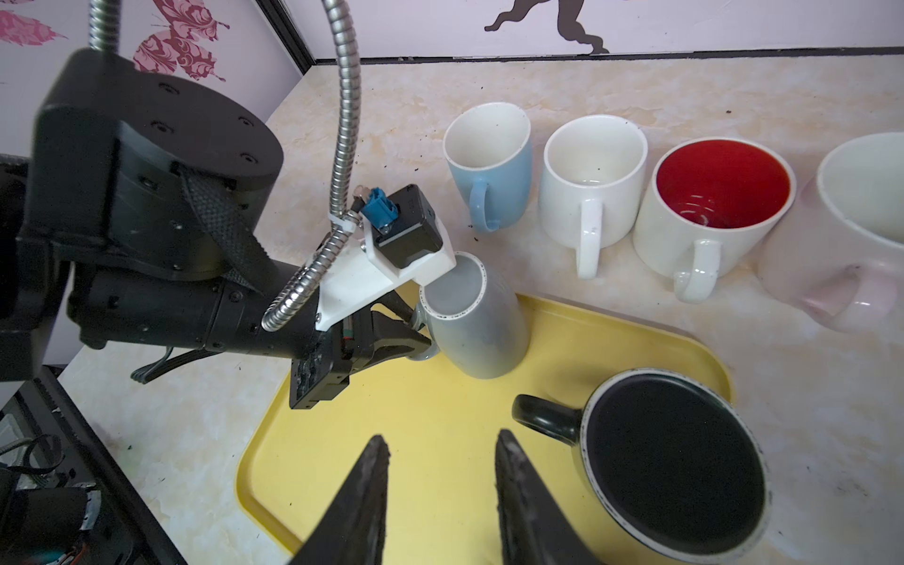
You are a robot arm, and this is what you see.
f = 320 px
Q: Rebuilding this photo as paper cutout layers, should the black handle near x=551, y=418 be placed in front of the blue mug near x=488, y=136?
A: yes
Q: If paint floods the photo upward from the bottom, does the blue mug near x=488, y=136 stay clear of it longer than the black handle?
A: yes
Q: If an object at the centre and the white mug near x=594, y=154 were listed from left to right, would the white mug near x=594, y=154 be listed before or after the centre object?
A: after
